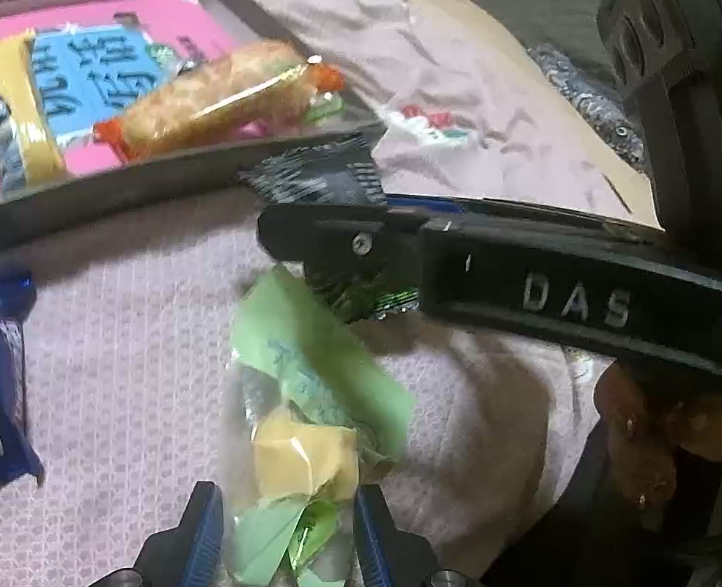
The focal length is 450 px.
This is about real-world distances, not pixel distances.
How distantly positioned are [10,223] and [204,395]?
0.088 meters

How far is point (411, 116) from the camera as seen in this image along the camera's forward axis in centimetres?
34.3

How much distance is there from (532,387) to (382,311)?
0.109 metres

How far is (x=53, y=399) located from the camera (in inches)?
4.40

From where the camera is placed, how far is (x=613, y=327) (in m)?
0.070

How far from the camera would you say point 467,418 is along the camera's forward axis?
0.610 ft

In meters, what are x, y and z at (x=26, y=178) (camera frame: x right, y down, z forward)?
(-0.114, -0.047, 0.125)

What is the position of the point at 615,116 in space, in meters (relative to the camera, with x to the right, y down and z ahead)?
(0.616, -0.448, 0.907)

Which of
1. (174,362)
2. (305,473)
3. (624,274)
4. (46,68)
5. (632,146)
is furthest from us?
(632,146)

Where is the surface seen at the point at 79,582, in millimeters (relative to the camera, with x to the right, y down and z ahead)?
(-76, 77, 87)

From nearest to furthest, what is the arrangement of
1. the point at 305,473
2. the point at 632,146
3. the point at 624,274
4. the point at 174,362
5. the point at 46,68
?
1. the point at 624,274
2. the point at 305,473
3. the point at 174,362
4. the point at 46,68
5. the point at 632,146

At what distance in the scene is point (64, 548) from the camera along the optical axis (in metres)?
0.090

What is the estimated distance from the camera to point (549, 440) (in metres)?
0.221

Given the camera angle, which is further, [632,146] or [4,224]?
[632,146]

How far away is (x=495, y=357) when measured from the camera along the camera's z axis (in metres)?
0.216

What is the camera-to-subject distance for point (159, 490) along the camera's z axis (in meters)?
0.114

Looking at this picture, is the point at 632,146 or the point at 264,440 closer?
the point at 264,440

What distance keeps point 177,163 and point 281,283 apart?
0.065m

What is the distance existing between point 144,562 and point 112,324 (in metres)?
0.089

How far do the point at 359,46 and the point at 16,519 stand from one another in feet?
1.289

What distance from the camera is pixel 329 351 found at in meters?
0.132

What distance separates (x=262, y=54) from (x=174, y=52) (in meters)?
0.100

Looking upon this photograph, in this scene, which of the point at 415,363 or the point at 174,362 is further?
the point at 415,363
